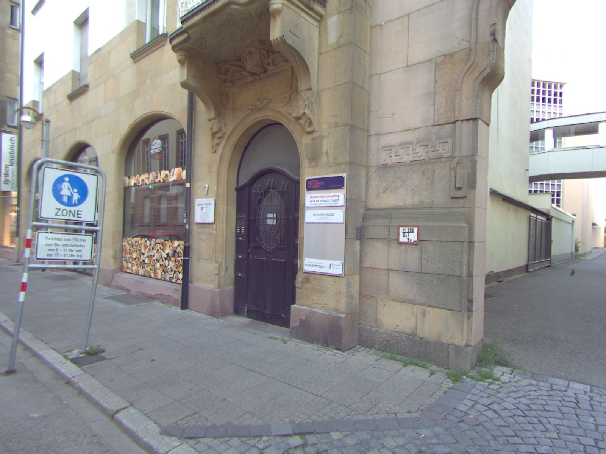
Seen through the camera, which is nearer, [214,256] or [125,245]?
[214,256]

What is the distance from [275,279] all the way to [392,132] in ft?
8.61

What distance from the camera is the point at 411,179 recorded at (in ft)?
14.5

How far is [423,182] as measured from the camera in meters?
4.29

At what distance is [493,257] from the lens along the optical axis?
1030 cm

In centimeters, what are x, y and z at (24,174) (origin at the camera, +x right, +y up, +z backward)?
(-1070, 191, -1395)

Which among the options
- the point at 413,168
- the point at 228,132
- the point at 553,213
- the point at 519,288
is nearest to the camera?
the point at 413,168

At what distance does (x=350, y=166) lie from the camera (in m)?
4.60

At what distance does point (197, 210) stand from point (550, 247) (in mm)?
19708

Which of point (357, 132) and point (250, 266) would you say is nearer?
point (357, 132)

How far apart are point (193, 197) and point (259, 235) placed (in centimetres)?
153

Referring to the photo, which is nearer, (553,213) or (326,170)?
(326,170)

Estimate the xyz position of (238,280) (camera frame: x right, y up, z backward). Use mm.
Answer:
(-1094, -870, -6243)

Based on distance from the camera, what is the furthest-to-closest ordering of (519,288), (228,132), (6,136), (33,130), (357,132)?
(6,136)
(33,130)
(519,288)
(228,132)
(357,132)

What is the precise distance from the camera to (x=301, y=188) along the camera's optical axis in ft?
16.4

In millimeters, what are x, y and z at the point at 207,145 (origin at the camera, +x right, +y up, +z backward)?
(-1644, 1339, -6360)

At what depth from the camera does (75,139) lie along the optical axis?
1043 centimetres

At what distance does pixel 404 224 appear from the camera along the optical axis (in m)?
4.33

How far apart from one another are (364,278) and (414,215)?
966 mm

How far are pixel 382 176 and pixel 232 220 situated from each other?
2.79 meters

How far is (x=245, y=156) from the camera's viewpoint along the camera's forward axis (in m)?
6.49

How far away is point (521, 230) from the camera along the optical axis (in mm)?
13434

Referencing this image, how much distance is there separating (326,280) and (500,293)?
486 cm
